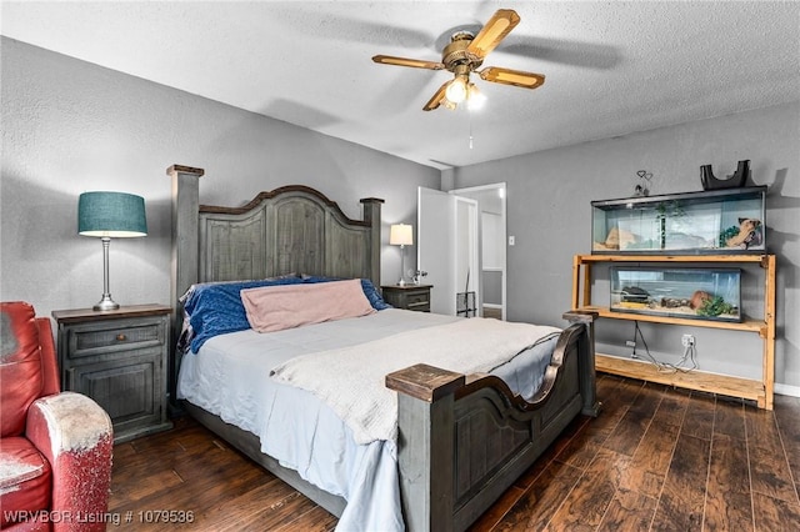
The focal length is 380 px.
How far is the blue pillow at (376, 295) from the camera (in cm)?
358.8
